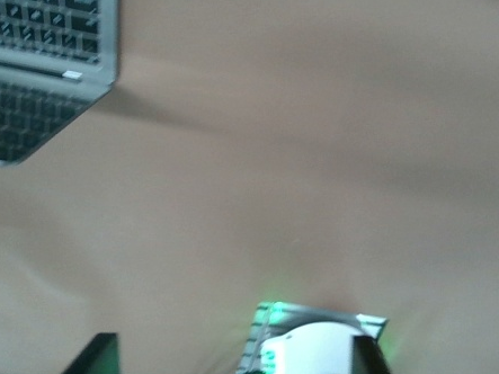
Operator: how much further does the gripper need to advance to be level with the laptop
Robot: about 249 millimeters
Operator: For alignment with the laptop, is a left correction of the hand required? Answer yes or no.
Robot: yes
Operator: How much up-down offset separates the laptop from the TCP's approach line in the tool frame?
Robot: 200 millimeters up
